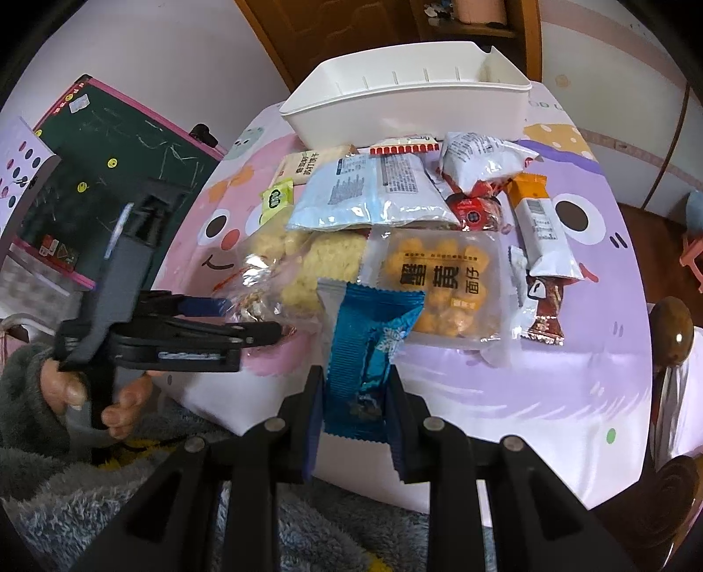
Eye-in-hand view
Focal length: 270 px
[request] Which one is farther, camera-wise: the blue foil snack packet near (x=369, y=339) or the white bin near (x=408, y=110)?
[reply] The white bin.
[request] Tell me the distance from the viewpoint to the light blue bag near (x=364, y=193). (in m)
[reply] Approx. 0.197 m.
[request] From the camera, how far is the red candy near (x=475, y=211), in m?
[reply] Approx. 0.190 m.
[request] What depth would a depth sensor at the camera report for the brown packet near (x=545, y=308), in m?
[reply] Approx. 0.157 m.
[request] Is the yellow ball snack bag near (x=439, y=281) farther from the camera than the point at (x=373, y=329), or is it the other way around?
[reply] The yellow ball snack bag near (x=439, y=281).
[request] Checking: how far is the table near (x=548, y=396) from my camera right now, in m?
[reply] Approx. 0.149 m.
